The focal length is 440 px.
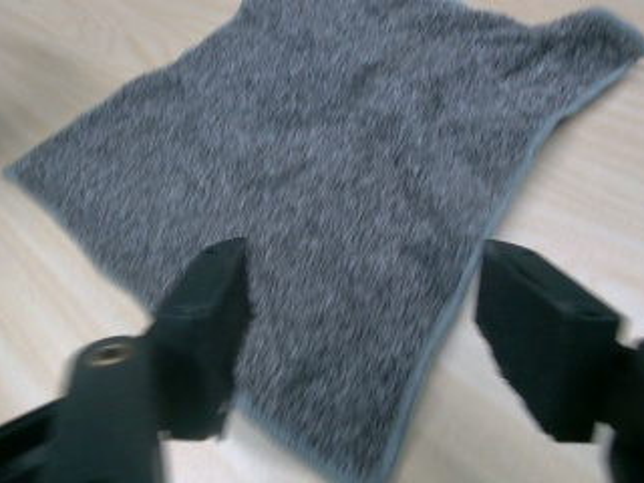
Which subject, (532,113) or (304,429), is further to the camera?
(532,113)

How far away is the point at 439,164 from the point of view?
228 millimetres

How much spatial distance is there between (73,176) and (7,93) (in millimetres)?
120

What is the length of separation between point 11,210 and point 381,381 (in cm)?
23.2

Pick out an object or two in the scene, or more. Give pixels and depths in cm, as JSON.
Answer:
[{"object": "cloth", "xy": [343, 172], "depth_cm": 23.3}]

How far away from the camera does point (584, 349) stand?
0.068m

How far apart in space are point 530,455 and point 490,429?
0.015 metres

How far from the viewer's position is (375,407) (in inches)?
6.71

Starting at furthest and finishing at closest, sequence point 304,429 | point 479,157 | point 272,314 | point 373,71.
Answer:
1. point 373,71
2. point 479,157
3. point 272,314
4. point 304,429

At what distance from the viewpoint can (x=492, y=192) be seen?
214mm

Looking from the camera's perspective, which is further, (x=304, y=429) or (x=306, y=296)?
(x=306, y=296)

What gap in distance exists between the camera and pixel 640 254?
7.36 inches

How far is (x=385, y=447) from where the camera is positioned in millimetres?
162

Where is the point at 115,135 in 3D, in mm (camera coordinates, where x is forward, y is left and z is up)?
(276, 130, 67)

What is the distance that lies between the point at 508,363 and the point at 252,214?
0.163 metres

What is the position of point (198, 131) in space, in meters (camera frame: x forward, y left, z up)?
(0.266, 0.075, 0.067)

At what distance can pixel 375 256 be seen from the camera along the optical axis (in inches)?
8.05

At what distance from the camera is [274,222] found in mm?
223
